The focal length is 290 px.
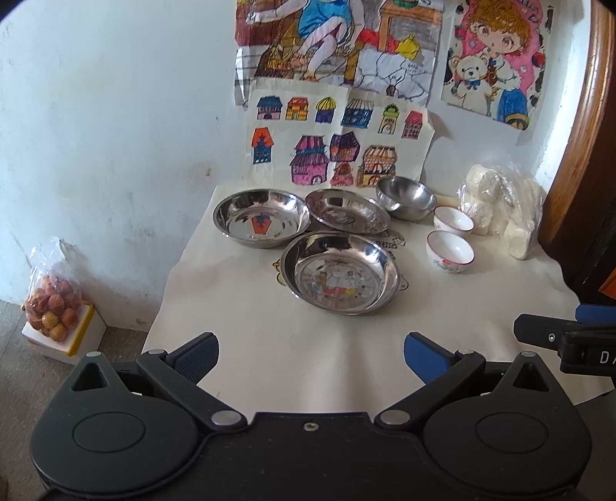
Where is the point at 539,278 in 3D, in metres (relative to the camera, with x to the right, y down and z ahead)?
(0.458, 0.025, 0.438)

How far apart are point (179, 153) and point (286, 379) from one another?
1.642 ft

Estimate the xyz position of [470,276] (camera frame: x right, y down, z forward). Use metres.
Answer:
(0.271, 0.018, 0.431)

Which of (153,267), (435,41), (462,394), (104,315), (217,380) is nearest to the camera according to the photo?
(462,394)

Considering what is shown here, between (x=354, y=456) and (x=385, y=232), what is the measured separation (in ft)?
1.593

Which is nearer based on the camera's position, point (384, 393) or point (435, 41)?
point (384, 393)

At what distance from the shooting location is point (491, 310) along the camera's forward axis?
1.235 ft

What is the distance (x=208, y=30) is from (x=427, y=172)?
0.531 metres

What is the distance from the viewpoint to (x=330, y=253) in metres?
0.423

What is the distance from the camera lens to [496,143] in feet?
1.652

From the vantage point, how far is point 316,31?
1.232ft

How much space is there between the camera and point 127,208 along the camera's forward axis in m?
0.612

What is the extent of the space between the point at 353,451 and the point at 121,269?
3.026 feet

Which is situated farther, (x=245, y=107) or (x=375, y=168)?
(x=375, y=168)

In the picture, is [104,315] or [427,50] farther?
[104,315]

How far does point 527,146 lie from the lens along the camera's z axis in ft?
1.631

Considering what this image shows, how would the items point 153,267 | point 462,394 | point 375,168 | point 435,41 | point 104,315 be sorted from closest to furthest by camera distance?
point 462,394
point 435,41
point 375,168
point 153,267
point 104,315

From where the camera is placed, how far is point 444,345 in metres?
0.328

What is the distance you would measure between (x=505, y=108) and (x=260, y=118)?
52.6cm

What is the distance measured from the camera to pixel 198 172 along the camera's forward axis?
562mm

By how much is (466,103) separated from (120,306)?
1.201 meters

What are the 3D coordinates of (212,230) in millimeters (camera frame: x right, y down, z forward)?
(-165, -59, 463)

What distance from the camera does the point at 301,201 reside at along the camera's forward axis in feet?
1.614
